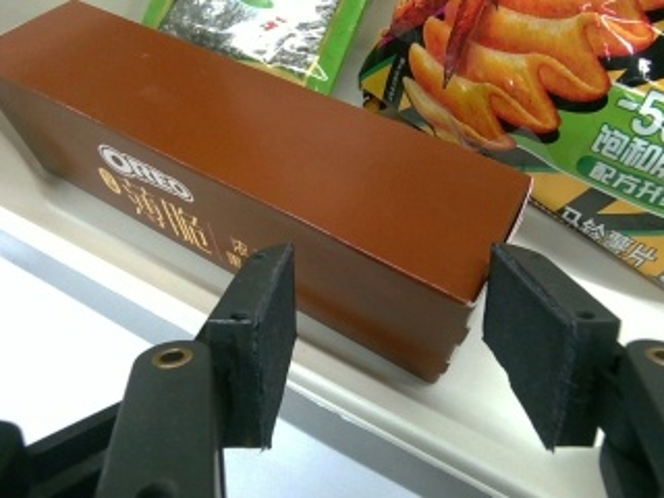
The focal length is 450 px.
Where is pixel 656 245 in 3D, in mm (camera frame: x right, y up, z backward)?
(109, 1, -145)

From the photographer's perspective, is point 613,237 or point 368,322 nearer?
point 368,322

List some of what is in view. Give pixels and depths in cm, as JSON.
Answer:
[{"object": "brown Oreo box", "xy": [258, 156], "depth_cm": 12.7}, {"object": "white tray", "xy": [71, 258], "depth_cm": 14.5}, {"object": "green seaweed pack", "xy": [258, 21], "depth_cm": 20.0}]

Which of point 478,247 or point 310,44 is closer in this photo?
point 478,247

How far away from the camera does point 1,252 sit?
0.575 ft

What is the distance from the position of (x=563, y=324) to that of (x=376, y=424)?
2.46 inches

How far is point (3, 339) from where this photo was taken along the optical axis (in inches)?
6.10

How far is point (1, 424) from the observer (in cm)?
5.7

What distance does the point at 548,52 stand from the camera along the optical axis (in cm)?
13.4

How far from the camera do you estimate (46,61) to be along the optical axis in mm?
151

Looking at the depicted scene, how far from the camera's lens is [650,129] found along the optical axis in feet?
0.413

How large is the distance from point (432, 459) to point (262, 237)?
74 millimetres

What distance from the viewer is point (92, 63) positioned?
151 millimetres

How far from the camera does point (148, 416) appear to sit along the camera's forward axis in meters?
0.055

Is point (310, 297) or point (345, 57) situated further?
point (345, 57)

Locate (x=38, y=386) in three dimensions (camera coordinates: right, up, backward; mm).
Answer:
(-92, -43, -145)

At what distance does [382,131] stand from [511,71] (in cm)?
5.0

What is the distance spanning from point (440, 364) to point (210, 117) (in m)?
0.099
